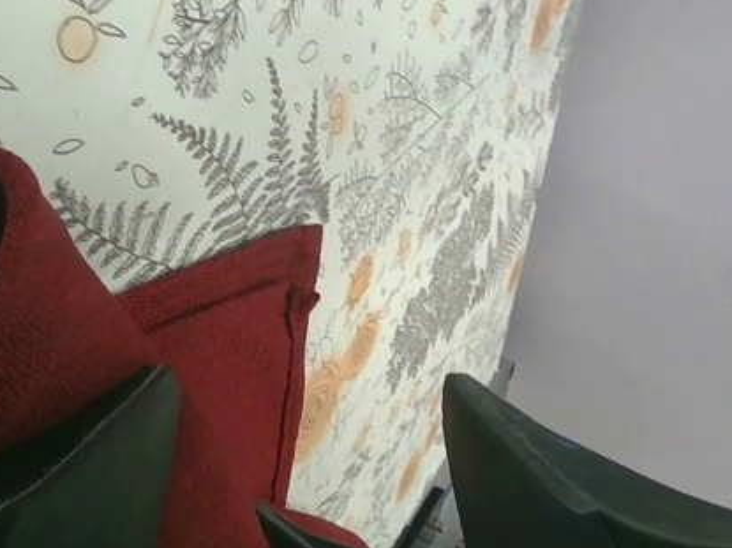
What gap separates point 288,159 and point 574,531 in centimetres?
14.6

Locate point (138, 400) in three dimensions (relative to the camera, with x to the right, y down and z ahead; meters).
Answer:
(-0.040, 0.022, 0.119)

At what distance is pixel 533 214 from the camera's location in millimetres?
637

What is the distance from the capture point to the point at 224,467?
17.3cm

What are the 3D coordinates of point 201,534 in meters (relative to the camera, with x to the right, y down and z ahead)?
(-0.039, 0.062, 0.158)

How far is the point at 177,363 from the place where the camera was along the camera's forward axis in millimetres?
171

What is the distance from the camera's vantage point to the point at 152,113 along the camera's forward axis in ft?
0.471

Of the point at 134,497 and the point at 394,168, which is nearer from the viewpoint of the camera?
the point at 134,497

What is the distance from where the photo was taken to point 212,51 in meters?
0.156

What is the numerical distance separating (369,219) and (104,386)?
0.163 m

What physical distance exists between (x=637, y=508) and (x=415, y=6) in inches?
8.29

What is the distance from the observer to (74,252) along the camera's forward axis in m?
0.112

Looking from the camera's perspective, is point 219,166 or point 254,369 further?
point 254,369

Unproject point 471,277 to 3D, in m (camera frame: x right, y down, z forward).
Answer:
(0.069, 0.003, 0.465)

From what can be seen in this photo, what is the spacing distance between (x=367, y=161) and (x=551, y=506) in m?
0.183

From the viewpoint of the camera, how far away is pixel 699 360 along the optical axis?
63.9 cm

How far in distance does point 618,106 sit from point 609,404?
0.302 meters

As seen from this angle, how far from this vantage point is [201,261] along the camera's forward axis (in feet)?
0.577

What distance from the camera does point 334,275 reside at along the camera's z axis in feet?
0.840

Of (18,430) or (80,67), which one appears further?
(80,67)

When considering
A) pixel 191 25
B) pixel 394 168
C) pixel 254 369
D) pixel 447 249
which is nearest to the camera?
pixel 191 25

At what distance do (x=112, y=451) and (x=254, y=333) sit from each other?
102 millimetres

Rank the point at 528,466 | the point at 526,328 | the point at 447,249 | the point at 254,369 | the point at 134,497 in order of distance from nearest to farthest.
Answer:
the point at 528,466, the point at 134,497, the point at 254,369, the point at 447,249, the point at 526,328
